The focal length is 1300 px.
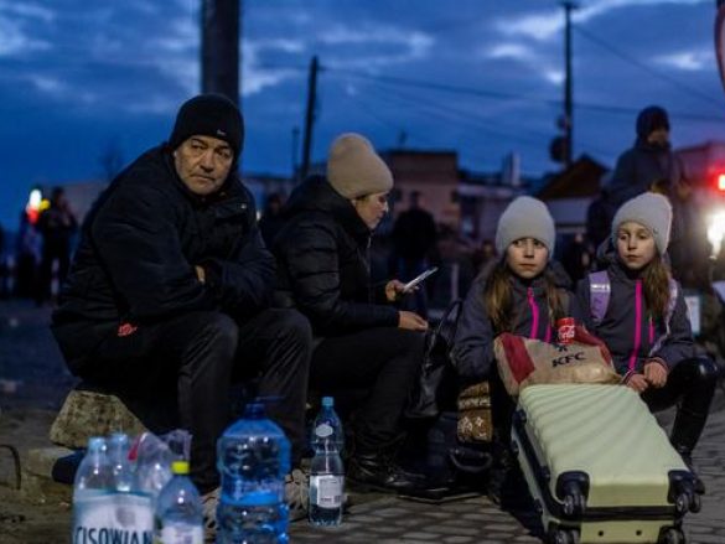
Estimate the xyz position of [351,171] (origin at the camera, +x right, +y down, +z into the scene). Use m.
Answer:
(-0.06, -0.50, 6.54)

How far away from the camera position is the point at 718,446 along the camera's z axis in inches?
312

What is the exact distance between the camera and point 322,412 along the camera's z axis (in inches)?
237

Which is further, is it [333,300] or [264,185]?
[264,185]

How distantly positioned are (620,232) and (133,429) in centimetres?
260

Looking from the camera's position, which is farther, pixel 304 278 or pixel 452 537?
pixel 304 278

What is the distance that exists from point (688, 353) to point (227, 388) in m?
2.38

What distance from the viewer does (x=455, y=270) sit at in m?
27.5

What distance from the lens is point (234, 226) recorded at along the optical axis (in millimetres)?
5864

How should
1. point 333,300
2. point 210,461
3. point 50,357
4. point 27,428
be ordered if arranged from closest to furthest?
point 210,461 < point 333,300 < point 27,428 < point 50,357

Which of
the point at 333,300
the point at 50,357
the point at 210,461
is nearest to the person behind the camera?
the point at 210,461

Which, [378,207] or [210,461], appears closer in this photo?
[210,461]

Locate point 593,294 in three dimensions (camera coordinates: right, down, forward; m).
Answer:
(1.15, 0.11, 6.49)

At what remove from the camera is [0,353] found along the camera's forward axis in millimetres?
13947

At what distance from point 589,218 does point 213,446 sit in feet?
22.8

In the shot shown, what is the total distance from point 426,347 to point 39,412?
3483 millimetres

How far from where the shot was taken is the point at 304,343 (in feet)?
18.1

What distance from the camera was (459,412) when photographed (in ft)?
20.7

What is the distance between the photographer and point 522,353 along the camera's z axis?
18.9ft

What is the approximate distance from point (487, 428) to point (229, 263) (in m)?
1.48

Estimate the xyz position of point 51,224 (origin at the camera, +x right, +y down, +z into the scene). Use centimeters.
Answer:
(-531, -80, 2222)

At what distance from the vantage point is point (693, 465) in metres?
7.26

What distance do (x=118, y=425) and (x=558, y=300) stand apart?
2140 millimetres
